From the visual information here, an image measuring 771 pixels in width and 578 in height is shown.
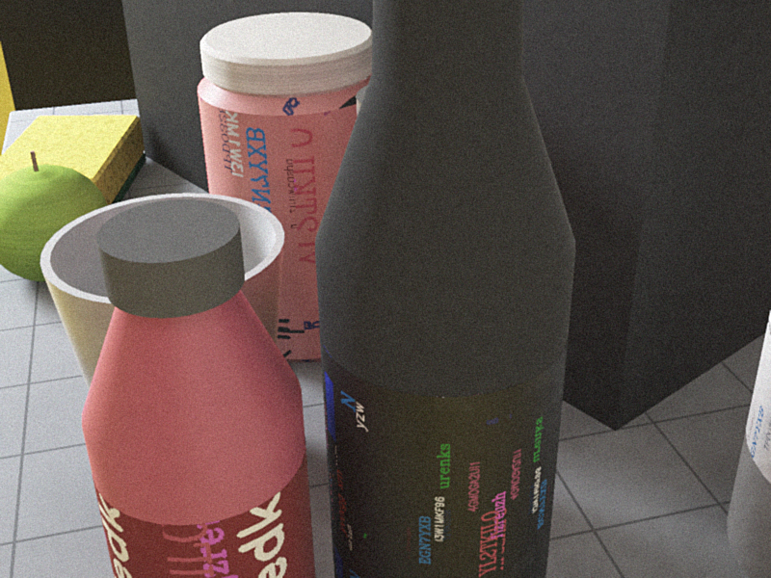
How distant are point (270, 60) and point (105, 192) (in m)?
0.219

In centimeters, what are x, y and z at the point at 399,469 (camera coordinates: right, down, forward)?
(0.3, 4.2, 22.6)

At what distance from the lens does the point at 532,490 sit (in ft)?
0.780

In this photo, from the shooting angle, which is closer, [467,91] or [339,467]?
[467,91]

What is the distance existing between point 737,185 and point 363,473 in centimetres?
21.4

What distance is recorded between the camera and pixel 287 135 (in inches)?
14.54

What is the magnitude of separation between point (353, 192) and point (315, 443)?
0.191 meters

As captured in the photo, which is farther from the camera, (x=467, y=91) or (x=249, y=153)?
(x=249, y=153)

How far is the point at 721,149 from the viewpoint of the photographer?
1.165 ft

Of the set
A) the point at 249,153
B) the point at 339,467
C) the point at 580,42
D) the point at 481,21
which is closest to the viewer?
the point at 481,21

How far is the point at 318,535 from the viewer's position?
0.338 m

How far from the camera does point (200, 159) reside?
57.8cm

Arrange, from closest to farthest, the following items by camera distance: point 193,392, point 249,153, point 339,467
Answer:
point 193,392, point 339,467, point 249,153

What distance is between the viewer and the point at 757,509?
12.10 inches

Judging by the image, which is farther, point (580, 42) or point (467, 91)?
point (580, 42)

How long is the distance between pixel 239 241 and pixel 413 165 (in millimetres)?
41

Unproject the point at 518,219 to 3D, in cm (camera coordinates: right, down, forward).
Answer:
(2.8, -1.4, 20.2)

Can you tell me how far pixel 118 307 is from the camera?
206 millimetres

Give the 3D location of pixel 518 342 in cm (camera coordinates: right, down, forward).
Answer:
(2.8, 1.1, 21.1)

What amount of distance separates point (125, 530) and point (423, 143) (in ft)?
0.364

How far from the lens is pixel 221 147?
0.383 meters

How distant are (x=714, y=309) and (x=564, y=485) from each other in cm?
10.3

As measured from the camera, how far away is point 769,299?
17.01 inches
